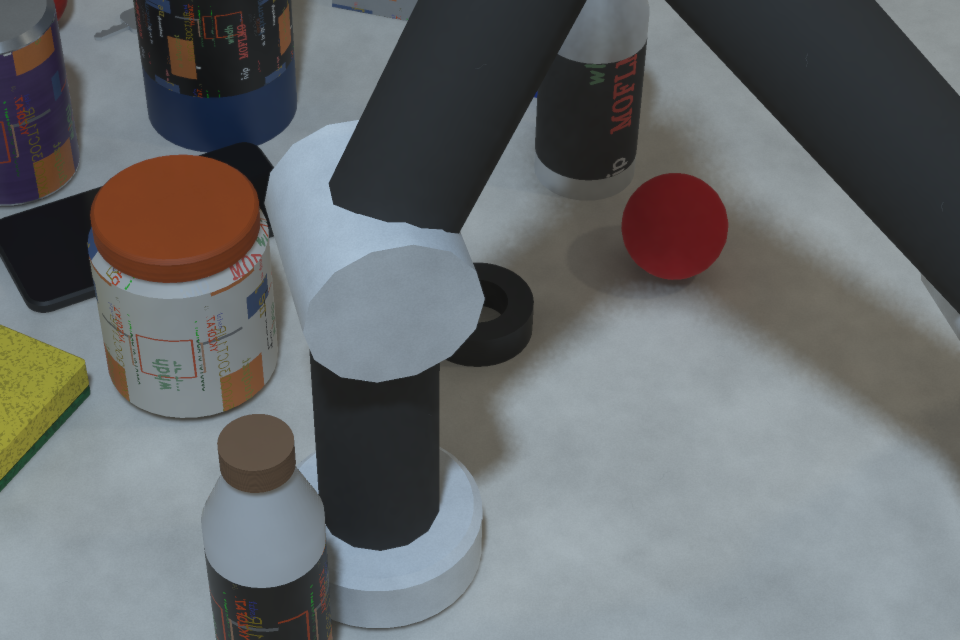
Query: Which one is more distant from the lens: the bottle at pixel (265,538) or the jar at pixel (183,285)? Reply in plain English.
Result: The jar is farther.
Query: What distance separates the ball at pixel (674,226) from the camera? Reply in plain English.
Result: I'd estimate 1.004 metres.
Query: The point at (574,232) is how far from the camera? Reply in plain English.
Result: The depth is 1.070 metres.
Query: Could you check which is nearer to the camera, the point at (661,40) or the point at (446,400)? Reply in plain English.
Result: Going with the point at (446,400).
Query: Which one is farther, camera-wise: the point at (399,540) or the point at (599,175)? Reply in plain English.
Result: The point at (599,175), it's more distant.
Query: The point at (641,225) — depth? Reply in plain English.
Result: Close to 1.011 metres.
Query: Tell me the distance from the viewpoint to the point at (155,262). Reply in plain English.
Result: I'd estimate 0.891 metres.
